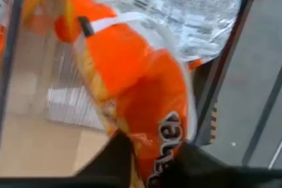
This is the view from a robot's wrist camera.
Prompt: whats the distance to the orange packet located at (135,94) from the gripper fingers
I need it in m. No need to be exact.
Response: 0.04 m

